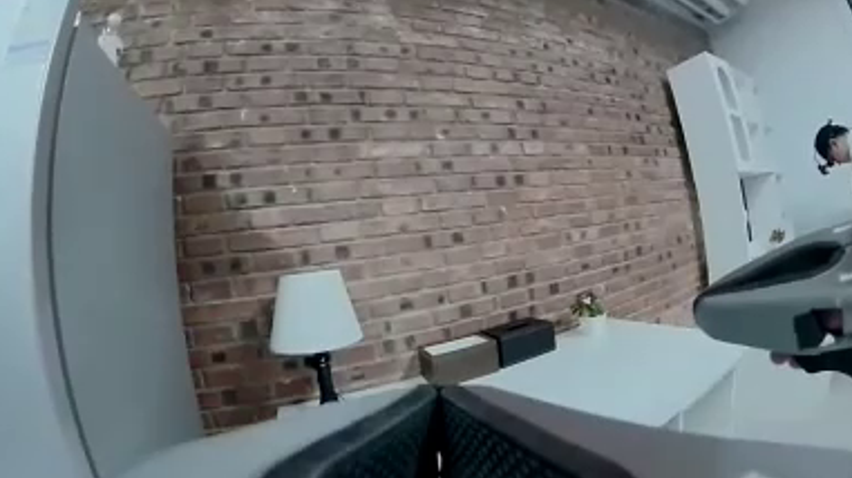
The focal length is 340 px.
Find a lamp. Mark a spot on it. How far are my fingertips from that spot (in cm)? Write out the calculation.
Where the fingertips would meet: pixel (459, 378), depth: about 11.0 cm
Lamp: pixel (314, 320), depth: about 70.1 cm
Ahead = object depth - fingertip depth = 70.1 - 11.0 = 59.1 cm
Right of the fingertips: about -27.3 cm
Down from the fingertips: about 16.0 cm
Total distance = sqrt(ahead^2 + right^2 + down^2) = sqrt(59.1^2 + (-27.3)^2 + 16.0^2) = 67.0 cm
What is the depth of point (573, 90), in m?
1.412
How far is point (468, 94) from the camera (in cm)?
119.1
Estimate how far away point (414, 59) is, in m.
1.129
